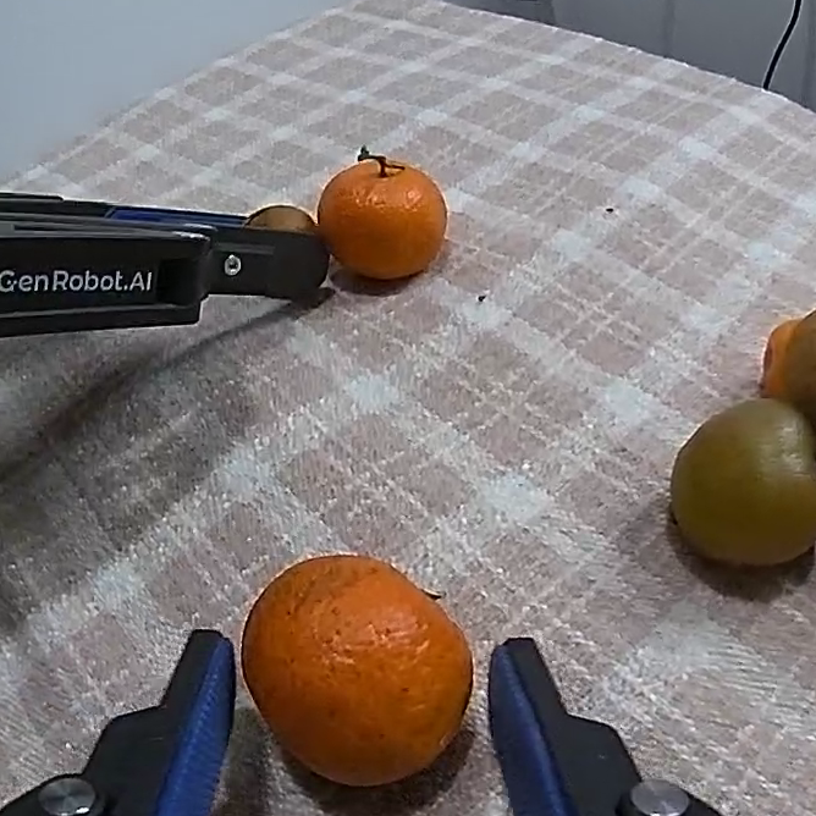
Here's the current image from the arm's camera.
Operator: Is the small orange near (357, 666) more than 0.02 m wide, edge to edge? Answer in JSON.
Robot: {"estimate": true}
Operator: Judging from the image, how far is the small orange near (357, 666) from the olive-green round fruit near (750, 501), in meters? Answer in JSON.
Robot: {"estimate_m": 0.078}
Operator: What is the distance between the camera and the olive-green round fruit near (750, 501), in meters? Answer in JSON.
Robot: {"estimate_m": 0.125}
